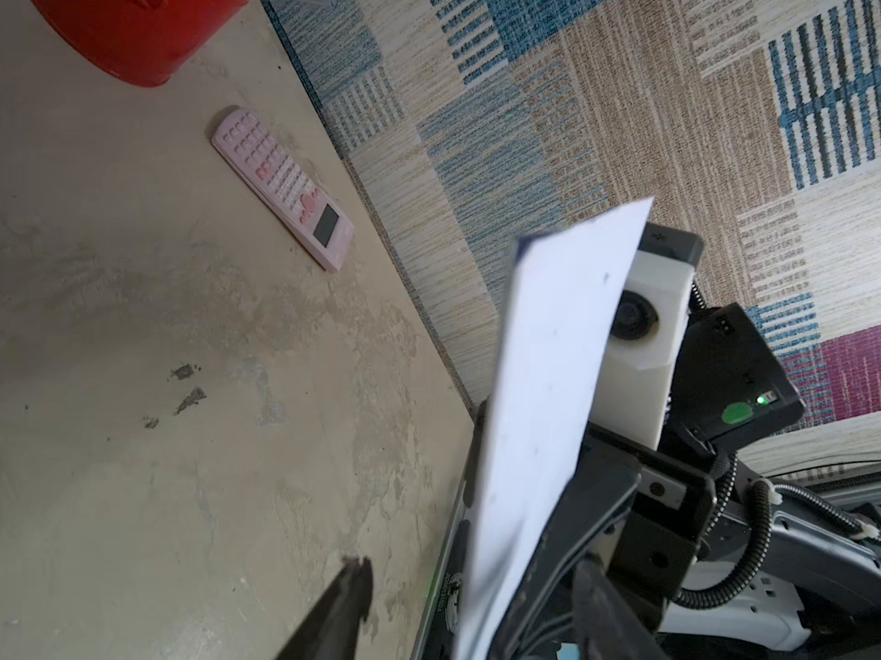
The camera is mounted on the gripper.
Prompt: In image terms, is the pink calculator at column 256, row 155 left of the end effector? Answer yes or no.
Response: Yes.

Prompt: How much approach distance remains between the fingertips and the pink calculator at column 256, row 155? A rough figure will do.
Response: 0.34 m.

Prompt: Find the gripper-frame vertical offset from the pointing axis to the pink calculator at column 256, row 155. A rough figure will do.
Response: Up by 0.06 m.

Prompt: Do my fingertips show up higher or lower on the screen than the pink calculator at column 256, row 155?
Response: Lower.

